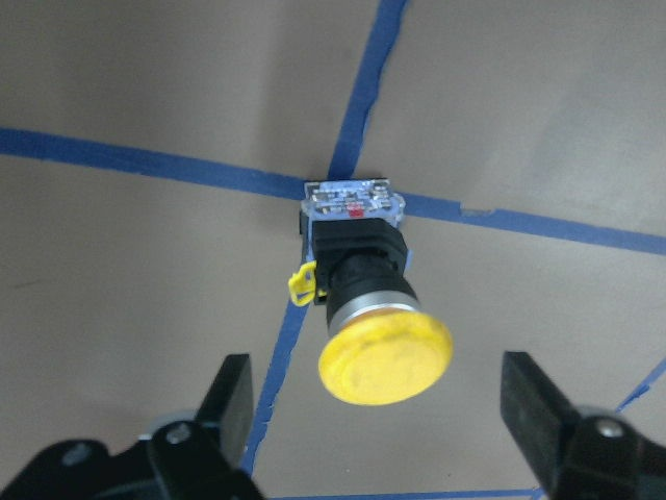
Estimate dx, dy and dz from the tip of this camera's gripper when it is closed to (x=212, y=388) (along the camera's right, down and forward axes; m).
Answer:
(-0.044, -0.003, -0.035)

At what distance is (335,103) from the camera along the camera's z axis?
0.167m

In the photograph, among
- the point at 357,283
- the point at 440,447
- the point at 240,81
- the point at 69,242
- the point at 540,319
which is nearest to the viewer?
the point at 357,283

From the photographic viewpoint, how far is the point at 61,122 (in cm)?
15.6

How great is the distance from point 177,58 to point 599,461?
5.94 inches

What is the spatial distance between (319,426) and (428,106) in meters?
0.196

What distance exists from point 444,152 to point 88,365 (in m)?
0.185

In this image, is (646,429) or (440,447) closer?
(440,447)

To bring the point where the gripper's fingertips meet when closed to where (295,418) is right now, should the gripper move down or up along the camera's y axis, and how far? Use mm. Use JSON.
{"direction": "down", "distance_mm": 58}

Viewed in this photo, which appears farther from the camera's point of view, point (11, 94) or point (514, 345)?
point (514, 345)

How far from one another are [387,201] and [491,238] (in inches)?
2.68

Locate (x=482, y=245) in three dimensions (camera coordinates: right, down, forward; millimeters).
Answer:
(63, -1, 218)

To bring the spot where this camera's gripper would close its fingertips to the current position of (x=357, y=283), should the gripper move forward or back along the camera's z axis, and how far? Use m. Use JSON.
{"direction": "back", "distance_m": 0.024}

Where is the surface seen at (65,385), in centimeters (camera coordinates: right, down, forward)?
(-13.2, 6.6, 23.1)

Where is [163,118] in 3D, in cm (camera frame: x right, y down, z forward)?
(-5.9, -4.3, 16.1)

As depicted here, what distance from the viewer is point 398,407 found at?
0.942 feet

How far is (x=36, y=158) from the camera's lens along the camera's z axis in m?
0.162

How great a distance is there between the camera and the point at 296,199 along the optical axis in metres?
0.188

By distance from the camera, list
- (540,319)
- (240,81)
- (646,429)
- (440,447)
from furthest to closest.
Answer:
(646,429) > (440,447) > (540,319) > (240,81)

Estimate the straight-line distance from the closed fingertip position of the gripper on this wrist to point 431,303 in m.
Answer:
0.085

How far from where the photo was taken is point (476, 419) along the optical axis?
309 millimetres

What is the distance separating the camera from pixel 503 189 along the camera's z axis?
0.659 feet

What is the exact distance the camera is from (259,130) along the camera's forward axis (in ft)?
0.553

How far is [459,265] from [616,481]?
0.487ft

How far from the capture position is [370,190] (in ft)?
0.585

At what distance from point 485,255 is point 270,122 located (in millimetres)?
116

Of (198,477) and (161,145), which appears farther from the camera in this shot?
(161,145)
